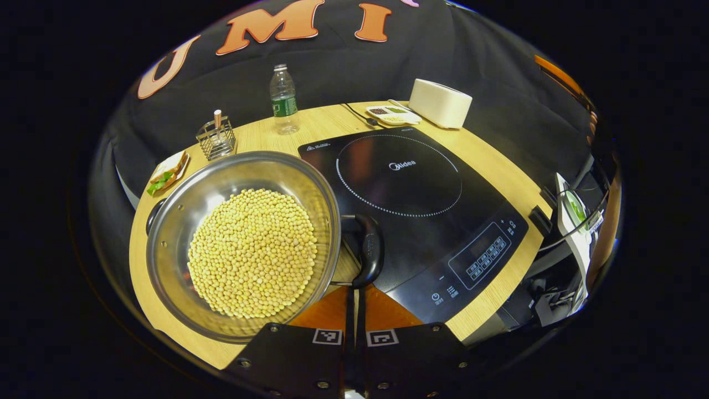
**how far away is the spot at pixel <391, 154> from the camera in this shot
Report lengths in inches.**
About 10.1 in

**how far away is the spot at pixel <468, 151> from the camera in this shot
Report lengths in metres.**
About 0.367 m

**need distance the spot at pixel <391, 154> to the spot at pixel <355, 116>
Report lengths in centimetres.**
About 31.1 cm

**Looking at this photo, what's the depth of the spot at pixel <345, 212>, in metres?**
About 0.188 m

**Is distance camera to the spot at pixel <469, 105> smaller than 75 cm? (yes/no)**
Yes

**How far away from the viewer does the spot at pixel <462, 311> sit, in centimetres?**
About 14.3 cm

